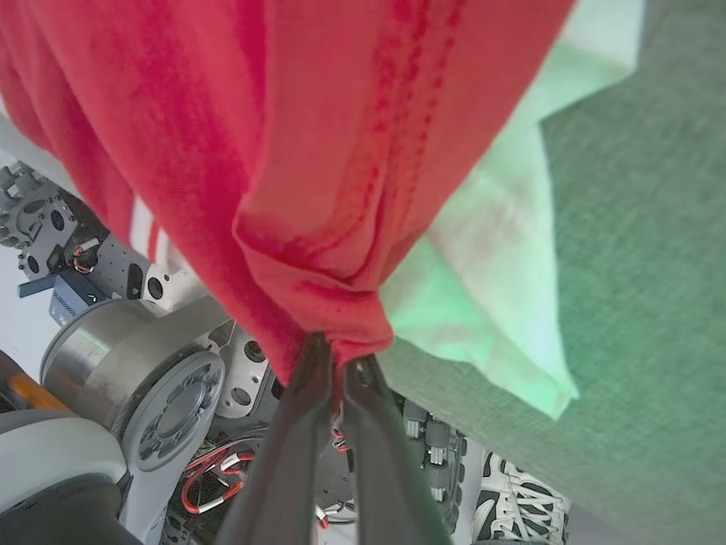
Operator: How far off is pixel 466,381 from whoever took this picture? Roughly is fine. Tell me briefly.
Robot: 0.11 metres from the camera.
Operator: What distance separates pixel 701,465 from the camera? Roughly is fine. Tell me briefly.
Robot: That's 0.09 metres.
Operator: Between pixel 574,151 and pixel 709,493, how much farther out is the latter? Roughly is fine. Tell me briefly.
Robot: About 0.02 metres.
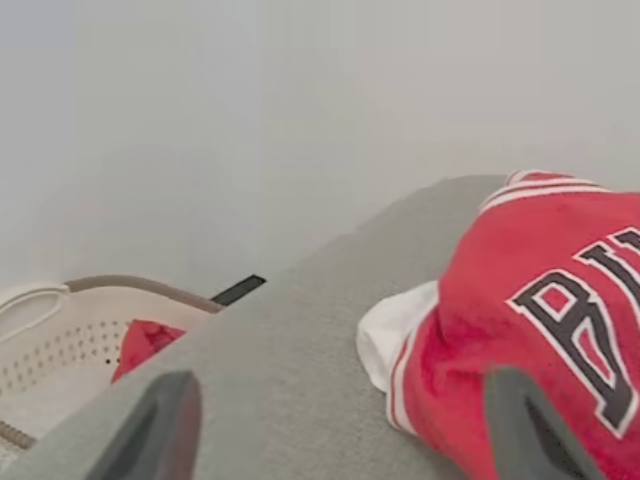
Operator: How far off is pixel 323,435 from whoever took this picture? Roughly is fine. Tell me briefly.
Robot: 0.29 metres from the camera.
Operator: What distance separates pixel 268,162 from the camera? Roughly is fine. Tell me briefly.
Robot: That's 0.95 metres.
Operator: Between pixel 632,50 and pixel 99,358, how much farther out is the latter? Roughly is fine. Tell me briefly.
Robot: About 0.14 metres.
